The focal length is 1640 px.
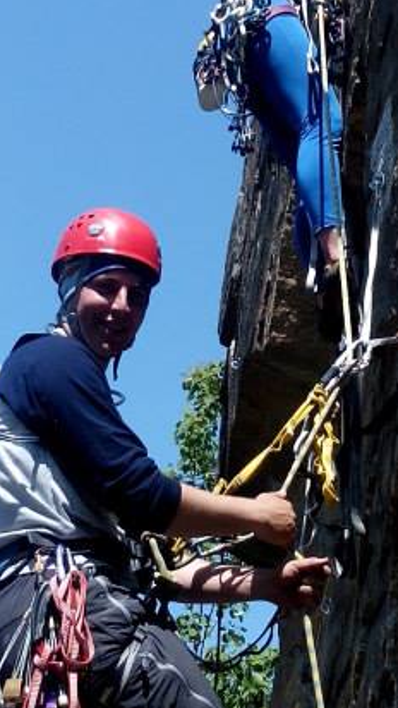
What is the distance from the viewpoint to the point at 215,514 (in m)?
3.62

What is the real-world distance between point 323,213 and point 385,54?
582 mm

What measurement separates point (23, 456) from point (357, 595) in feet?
4.98

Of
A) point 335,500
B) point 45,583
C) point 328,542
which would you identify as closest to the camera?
point 45,583

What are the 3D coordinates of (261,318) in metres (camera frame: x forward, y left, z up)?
(7.32, -0.28, 0.16)

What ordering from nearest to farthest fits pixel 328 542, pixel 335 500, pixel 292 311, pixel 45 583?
1. pixel 45 583
2. pixel 335 500
3. pixel 328 542
4. pixel 292 311

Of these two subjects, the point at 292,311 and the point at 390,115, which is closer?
the point at 390,115

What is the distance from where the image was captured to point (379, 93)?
5.24m

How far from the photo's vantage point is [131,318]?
4.08 m

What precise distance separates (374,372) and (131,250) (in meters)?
1.05

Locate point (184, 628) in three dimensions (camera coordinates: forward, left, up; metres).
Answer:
(10.07, 0.09, -1.69)

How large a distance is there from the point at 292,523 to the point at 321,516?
1864mm

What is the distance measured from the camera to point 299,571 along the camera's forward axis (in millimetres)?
3792

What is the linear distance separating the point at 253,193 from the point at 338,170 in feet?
9.29

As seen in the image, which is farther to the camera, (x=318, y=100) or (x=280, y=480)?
(x=280, y=480)

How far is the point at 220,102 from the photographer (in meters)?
6.21

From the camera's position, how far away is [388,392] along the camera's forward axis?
459 cm

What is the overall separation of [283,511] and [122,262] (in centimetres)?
78

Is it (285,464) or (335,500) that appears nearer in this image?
(335,500)

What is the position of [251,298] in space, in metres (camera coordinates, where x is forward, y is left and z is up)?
(7.79, -0.25, 0.26)

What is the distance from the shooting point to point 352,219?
571cm

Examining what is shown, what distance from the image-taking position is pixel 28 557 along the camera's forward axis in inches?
141

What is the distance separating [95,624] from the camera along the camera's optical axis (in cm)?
341
